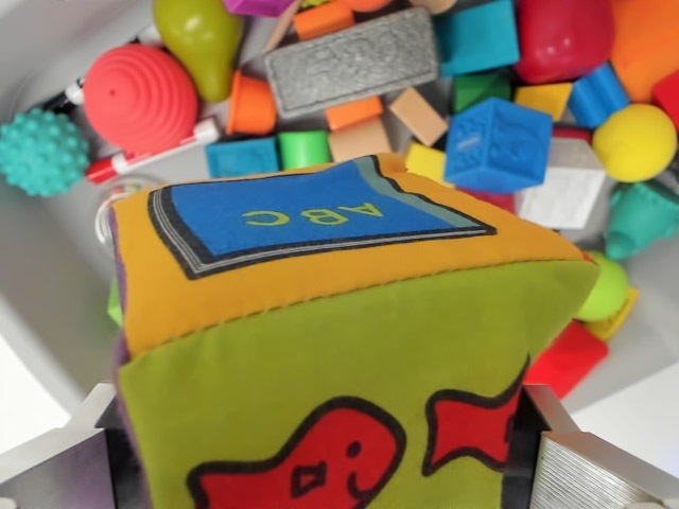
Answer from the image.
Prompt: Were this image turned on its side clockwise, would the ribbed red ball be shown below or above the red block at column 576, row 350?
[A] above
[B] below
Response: [A] above

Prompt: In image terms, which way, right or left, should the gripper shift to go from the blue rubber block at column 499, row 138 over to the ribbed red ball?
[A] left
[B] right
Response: [A] left

